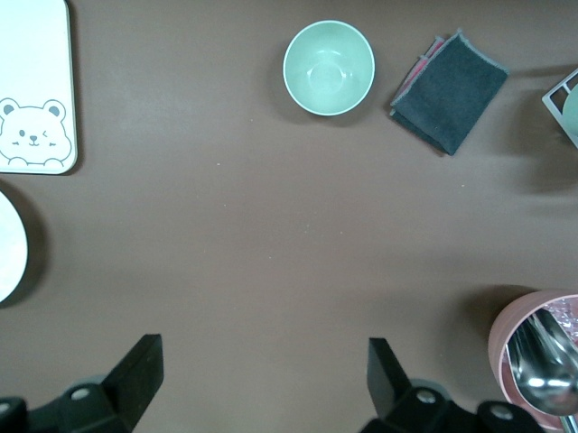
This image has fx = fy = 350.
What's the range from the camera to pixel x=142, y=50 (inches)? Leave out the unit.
20.1
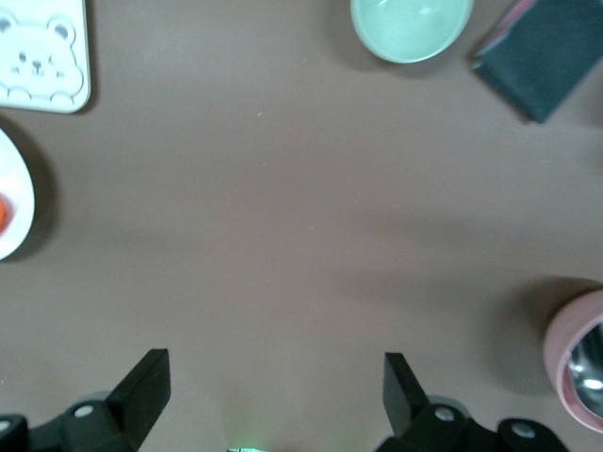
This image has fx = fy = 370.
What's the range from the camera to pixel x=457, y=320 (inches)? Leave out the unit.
20.9
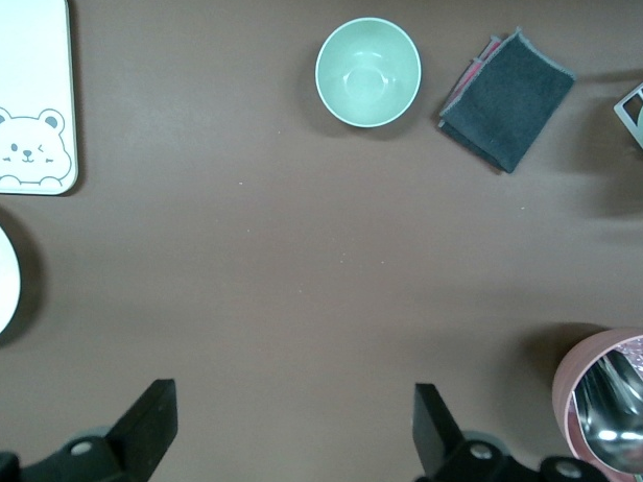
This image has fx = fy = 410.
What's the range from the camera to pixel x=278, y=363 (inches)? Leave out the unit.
22.3
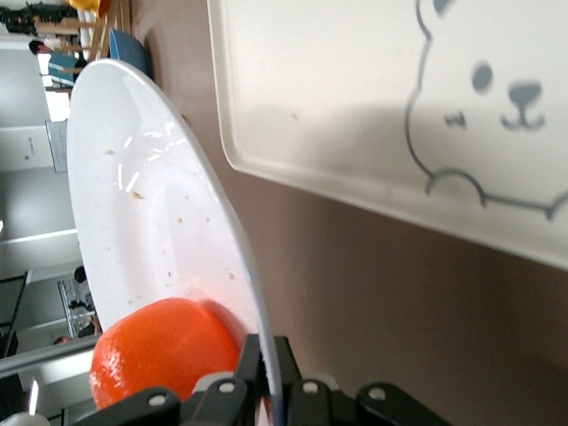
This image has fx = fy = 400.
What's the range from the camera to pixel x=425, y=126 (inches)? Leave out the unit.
6.9
